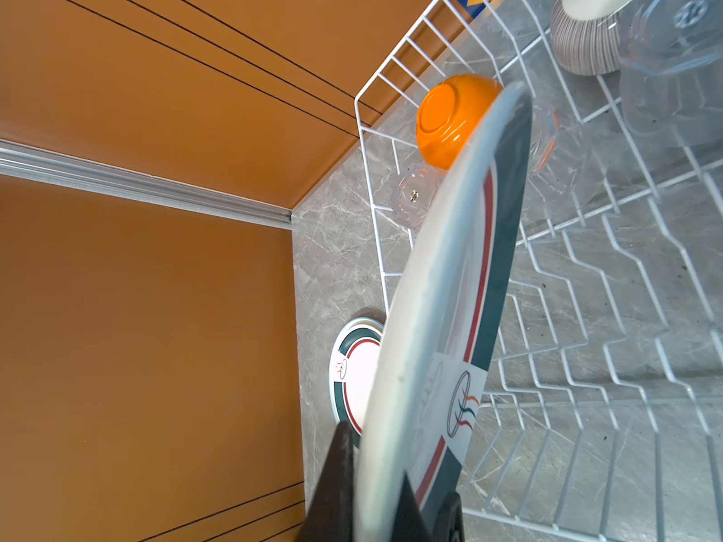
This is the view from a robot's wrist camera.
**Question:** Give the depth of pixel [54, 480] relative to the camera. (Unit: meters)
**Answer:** 0.488 meters

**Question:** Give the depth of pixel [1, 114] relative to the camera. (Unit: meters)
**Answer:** 0.489 meters

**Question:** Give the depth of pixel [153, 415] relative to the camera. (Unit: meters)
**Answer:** 0.584 meters

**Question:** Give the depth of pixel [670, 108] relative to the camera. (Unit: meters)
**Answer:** 0.184 meters

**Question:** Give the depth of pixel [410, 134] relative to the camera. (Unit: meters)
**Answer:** 0.493 meters

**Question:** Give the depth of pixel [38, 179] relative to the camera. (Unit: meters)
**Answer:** 0.570 meters

